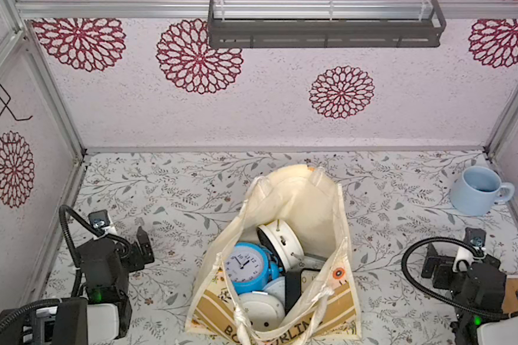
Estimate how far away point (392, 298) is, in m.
0.954
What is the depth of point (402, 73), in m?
1.101
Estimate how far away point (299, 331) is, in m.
0.790
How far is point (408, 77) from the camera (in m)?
1.108
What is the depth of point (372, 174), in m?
1.185
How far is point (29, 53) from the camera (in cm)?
99.6
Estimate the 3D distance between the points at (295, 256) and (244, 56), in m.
0.508
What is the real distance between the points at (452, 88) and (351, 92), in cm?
25.9
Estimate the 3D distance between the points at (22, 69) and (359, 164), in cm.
87.2
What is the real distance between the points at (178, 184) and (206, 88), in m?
0.262
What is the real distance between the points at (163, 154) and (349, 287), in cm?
68.1
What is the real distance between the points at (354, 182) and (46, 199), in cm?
80.4
